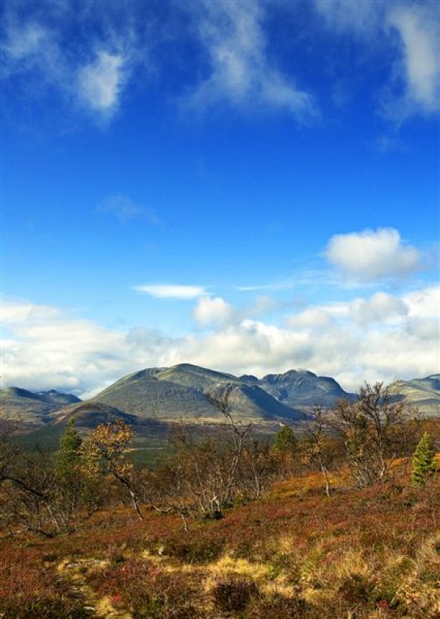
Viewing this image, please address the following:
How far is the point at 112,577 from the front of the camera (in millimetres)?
14258

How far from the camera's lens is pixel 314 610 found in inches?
374

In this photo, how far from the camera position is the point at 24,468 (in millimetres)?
54812

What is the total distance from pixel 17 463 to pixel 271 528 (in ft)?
160

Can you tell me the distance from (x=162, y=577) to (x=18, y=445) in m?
36.5

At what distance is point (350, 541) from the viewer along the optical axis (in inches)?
564

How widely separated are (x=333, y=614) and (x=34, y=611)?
24.9 feet

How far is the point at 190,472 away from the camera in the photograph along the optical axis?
65250 mm

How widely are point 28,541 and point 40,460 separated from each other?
29.8 metres

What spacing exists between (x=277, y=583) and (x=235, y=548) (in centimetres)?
570

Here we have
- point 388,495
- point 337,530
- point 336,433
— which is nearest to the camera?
point 337,530

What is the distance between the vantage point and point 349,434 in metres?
44.0

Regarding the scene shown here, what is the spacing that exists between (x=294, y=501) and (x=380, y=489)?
367 inches

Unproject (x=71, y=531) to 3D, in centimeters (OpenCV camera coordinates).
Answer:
(-1414, 2115, 3969)

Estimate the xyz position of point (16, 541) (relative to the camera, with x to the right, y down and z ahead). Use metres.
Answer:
(-15.92, 18.12, 32.47)

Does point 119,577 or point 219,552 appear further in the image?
point 219,552

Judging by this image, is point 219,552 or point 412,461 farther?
point 412,461

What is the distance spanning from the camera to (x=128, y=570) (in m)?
15.0

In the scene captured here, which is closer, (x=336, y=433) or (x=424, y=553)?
(x=424, y=553)

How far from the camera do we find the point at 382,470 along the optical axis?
1641 inches

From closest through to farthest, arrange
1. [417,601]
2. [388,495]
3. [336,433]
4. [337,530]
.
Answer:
[417,601] < [337,530] < [388,495] < [336,433]

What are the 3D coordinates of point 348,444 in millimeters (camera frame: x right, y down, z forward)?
(13757, 14441, 44469)

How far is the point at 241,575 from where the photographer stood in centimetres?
1355
